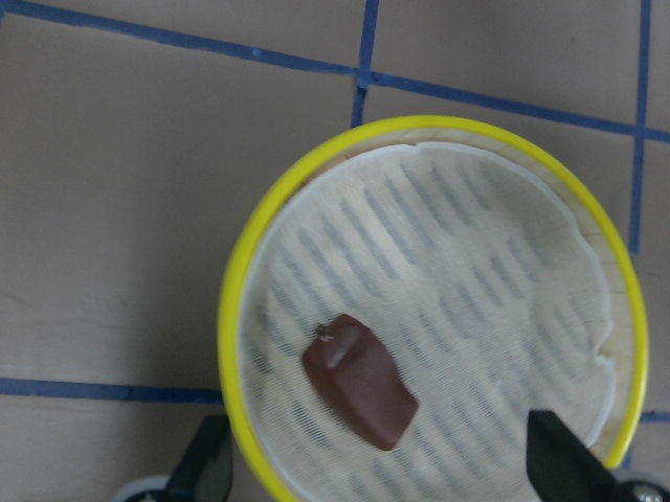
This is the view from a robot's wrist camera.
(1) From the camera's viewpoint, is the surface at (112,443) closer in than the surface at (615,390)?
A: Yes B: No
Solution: B
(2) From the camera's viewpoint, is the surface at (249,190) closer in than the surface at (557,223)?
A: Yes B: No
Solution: B
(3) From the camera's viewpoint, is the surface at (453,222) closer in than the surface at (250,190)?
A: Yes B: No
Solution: A
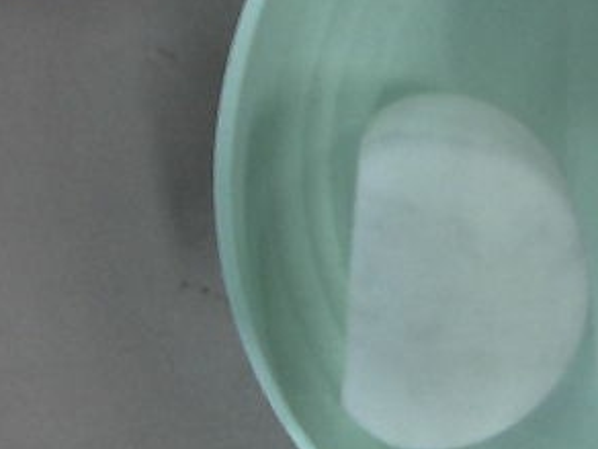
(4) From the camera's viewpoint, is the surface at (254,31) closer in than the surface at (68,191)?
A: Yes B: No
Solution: A
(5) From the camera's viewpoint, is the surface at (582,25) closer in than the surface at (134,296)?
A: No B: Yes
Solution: B
